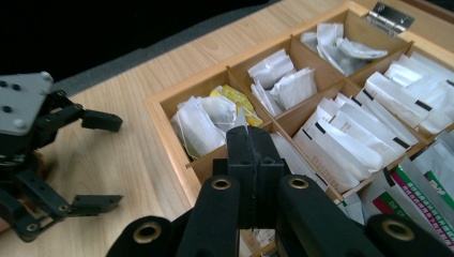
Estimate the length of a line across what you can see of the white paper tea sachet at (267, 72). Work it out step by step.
Actual size ≈ 4.1 cm
Opposite edges: (253, 82), (289, 58)
Apparent size = √((289 − 253)² + (82 − 58)²) = 43 px
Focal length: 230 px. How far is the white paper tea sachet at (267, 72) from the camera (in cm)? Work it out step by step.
Depth = focal length × actual size ÷ apparent size = 230 × 4.1 ÷ 43 = 21.9 cm
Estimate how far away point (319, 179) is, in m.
0.145
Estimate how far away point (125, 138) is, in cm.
27.6
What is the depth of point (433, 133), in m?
0.151
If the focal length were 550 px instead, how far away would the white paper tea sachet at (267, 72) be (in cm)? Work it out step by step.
Depth = focal length × actual size ÷ apparent size = 550 × 4.1 ÷ 43 = 52.4 cm
